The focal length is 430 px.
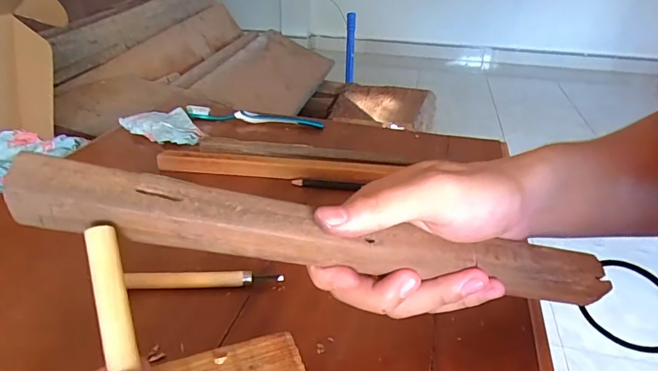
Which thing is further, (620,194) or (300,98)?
(300,98)

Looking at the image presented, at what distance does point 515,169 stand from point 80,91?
107.3 cm

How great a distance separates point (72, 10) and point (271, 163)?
1.405 meters

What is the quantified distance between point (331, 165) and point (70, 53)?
41.46 inches

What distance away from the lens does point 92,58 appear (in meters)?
1.219

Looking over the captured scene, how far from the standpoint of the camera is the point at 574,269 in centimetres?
25.2

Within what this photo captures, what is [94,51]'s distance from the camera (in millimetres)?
1235

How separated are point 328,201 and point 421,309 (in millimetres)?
227

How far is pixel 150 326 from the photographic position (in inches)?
12.11

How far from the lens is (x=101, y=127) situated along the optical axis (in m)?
0.904

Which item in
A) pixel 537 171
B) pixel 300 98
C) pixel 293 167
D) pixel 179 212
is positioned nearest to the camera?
pixel 179 212

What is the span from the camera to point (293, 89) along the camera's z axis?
1.574 metres

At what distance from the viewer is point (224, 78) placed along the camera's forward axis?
1.467 metres

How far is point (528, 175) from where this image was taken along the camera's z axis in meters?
0.243

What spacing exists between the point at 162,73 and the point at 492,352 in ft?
4.508

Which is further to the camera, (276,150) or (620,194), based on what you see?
(276,150)

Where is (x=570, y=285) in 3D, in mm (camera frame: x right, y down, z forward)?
(139, 58, 248)

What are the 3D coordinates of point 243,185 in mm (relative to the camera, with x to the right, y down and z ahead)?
(-94, 0, 479)

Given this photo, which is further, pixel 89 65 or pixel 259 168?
pixel 89 65

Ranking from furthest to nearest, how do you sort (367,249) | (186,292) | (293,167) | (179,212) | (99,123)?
(99,123), (293,167), (186,292), (367,249), (179,212)

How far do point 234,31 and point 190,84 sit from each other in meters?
0.522

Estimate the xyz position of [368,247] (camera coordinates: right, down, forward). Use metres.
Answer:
(0.020, 0.032, 0.220)

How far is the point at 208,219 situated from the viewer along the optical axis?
0.201 m
